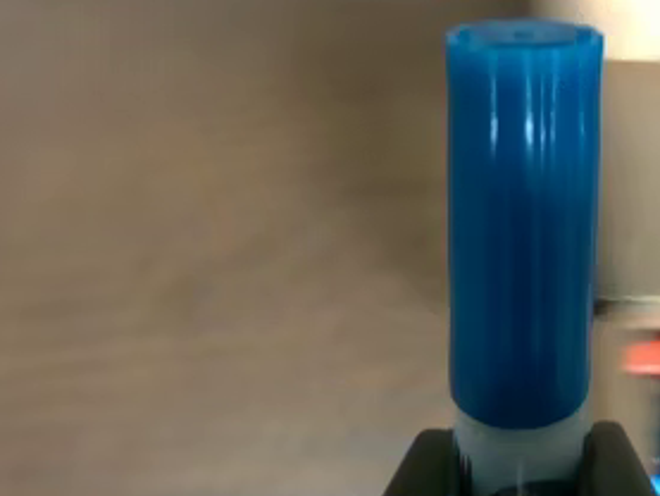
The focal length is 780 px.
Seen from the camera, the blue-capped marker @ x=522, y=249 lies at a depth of 71 millimeters.
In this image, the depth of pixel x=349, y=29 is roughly 309 millimeters.
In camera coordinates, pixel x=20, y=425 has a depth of 301 millimeters.
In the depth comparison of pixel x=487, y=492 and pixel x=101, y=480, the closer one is pixel x=487, y=492.
